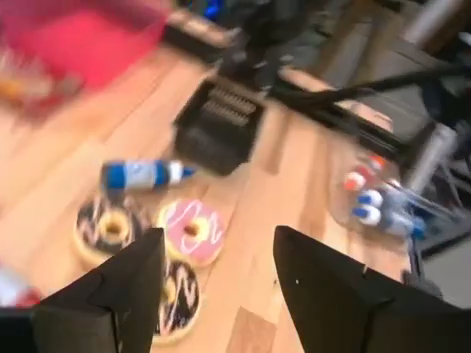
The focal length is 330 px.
Which side should I shove the chocolate-iced donut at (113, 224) from, left or right, so it slides out of the frame across the closer side edge?
A. left B. right
Answer: B.
Which side of the chocolate-iced donut would you tap to send it toward the middle of the picture, right or left?
A. left B. right
Answer: A.
